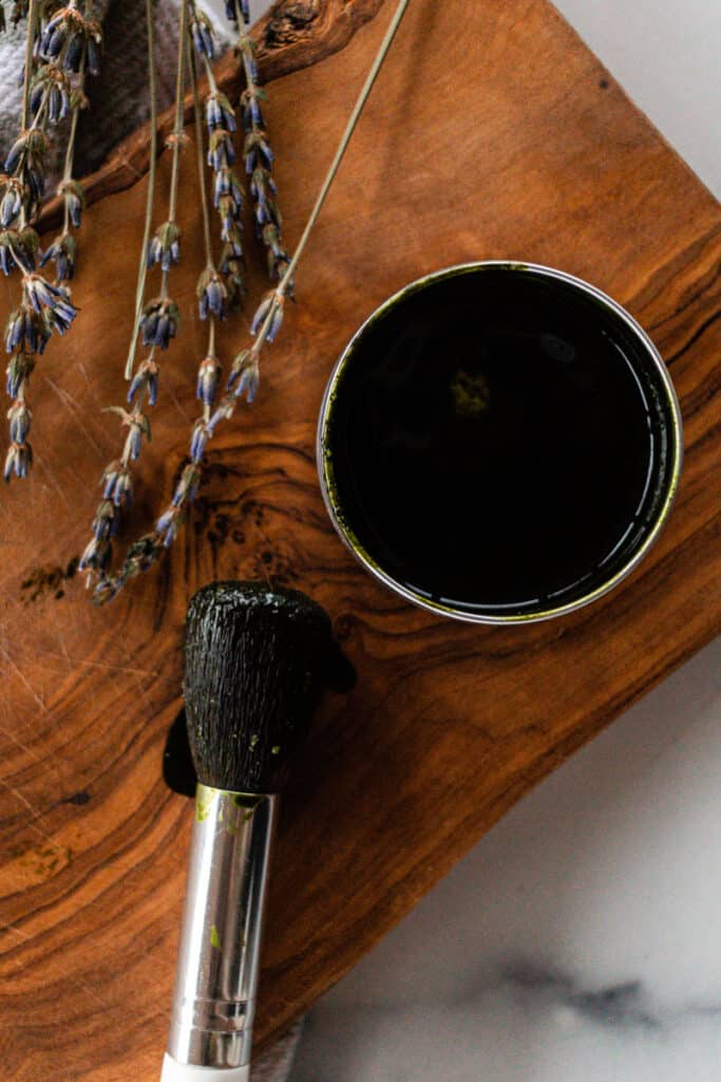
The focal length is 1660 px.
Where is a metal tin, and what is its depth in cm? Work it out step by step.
Position in the image: (443, 607)
Endpoints: (329, 512), (670, 379)
Apparent size = √((670 − 329)² + (512 − 379)²) = 366 px
Real size ≈ 6.7 cm
Depth = focal length × real size / apparent size = 1660 × 6.7 / 366 = 30.4 cm
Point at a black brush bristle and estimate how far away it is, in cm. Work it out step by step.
Position in the image: (250, 682)
Endpoints: (239, 790), (263, 584)
Apparent size = √((263 − 239)² + (790 − 584)²) = 207 px
Real size ≈ 3.8 cm
Depth = focal length × real size / apparent size = 1660 × 3.8 / 207 = 30.5 cm
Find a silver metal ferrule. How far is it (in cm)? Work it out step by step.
Position in the image: (222, 930)
Endpoints: (207, 1066), (236, 794)
Apparent size = √((236 − 207)² + (1066 − 794)²) = 274 px
Real size ≈ 5.1 cm
Depth = focal length × real size / apparent size = 1660 × 5.1 / 274 = 30.9 cm
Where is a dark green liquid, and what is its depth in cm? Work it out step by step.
Position in the image: (497, 441)
Endpoints: (413, 291), (585, 593)
Apparent size = √((585 − 413)² + (593 − 291)²) = 348 px
Real size ≈ 6.5 cm
Depth = focal length × real size / apparent size = 1660 × 6.5 / 348 = 31.0 cm
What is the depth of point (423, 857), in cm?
32.9
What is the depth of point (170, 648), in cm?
32.9
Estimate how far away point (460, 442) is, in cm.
31.2
